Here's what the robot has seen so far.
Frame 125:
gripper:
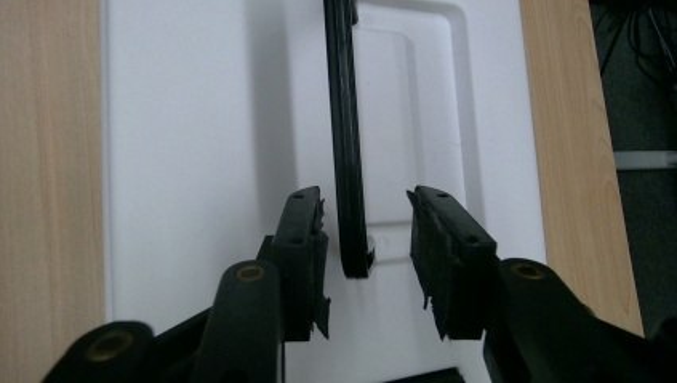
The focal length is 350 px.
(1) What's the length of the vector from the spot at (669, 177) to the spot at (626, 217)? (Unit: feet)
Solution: 0.9 ft
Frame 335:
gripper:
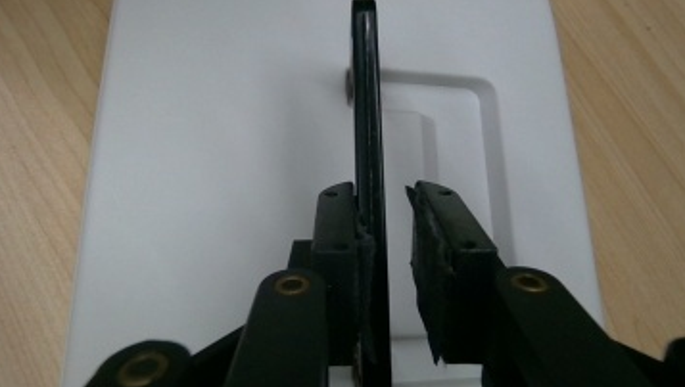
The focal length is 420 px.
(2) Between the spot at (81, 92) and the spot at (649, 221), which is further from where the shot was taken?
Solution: The spot at (649, 221)
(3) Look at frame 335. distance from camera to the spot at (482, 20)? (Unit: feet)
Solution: 0.6 ft
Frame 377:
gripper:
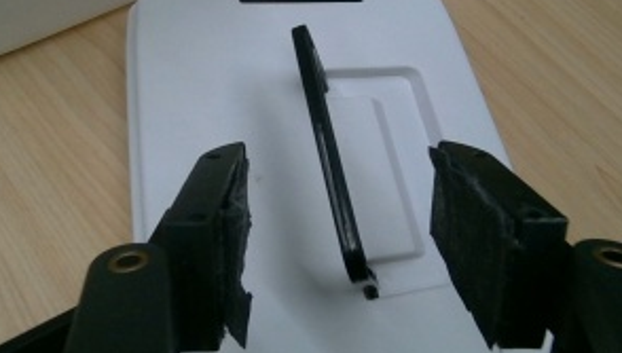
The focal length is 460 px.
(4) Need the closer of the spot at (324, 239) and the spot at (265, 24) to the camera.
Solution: The spot at (324, 239)
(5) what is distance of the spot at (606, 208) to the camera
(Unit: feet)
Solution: 0.9 ft
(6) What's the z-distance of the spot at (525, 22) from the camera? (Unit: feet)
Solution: 1.0 ft
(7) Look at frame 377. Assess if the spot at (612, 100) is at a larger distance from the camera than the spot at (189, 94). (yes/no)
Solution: Yes
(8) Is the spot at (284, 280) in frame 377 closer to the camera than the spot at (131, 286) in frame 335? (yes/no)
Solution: No
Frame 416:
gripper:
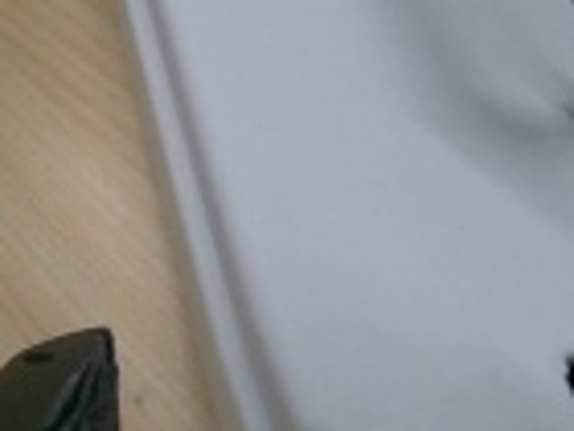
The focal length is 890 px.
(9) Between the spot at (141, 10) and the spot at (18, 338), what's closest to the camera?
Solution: The spot at (18, 338)
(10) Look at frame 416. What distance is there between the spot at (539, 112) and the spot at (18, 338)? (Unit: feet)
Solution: 0.4 ft
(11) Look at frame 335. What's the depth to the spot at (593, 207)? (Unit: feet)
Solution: 0.6 ft
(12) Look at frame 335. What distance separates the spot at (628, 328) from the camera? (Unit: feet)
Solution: 0.6 ft
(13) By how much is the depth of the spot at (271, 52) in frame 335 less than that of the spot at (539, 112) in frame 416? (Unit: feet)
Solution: 0.1 ft
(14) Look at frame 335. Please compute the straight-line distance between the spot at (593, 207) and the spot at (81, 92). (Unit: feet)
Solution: 0.7 ft
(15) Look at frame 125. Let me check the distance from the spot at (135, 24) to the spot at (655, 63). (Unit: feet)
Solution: 5.7 ft
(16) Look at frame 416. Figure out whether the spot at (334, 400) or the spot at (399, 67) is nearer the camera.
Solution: The spot at (334, 400)
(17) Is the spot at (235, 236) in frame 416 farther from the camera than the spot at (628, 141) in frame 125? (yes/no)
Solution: No
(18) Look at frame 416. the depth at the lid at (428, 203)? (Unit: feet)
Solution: 0.6 ft
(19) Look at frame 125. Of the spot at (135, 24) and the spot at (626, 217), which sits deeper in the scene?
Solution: The spot at (626, 217)
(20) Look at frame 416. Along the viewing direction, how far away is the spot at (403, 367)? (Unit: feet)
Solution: 0.5 ft
